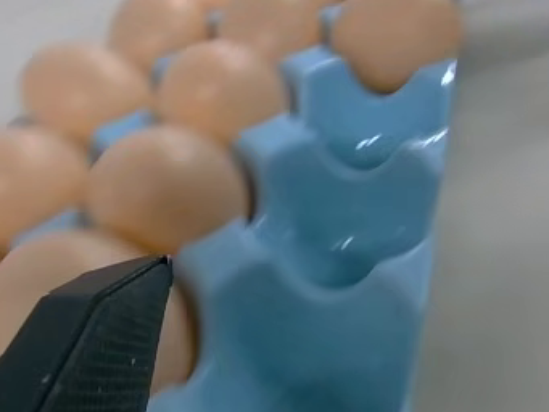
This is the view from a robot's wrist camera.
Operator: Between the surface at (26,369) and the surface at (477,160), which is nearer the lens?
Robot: the surface at (26,369)
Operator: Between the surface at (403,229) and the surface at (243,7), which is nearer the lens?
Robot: the surface at (403,229)
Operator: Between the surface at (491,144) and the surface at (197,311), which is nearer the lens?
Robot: the surface at (197,311)
